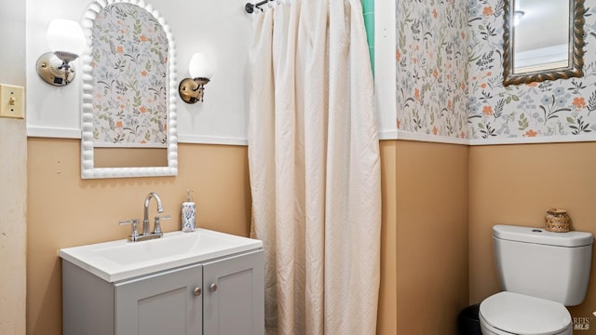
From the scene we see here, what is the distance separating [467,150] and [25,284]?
2.34 m

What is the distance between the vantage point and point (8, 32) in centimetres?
132

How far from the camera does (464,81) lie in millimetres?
2344

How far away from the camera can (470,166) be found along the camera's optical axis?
2.38 metres

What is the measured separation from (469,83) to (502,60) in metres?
0.22

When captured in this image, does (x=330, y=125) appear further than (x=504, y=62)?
No

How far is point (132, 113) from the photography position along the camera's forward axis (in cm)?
171

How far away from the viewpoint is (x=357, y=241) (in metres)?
1.73

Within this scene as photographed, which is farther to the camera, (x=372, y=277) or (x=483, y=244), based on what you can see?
(x=483, y=244)

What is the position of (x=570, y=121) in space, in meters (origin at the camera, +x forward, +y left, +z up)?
(2.02, -1.46, 0.25)

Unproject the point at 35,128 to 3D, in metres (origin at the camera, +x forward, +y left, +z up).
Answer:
(1.40, 0.97, 0.14)

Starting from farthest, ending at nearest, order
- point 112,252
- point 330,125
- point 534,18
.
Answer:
1. point 534,18
2. point 330,125
3. point 112,252

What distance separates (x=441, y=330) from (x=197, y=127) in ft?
5.59

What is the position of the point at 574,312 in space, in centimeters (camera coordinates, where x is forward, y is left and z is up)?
(202, -148, -78)

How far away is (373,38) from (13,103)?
146 centimetres

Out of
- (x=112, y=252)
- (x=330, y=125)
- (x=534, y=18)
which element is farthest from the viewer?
(x=534, y=18)

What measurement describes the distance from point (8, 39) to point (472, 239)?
2.53m

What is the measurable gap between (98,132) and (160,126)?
0.94 feet

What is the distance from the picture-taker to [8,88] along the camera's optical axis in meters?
1.31

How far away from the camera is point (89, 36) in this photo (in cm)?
156

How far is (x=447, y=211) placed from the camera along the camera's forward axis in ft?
7.00

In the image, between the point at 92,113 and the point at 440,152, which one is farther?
the point at 440,152

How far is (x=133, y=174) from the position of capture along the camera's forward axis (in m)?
1.68
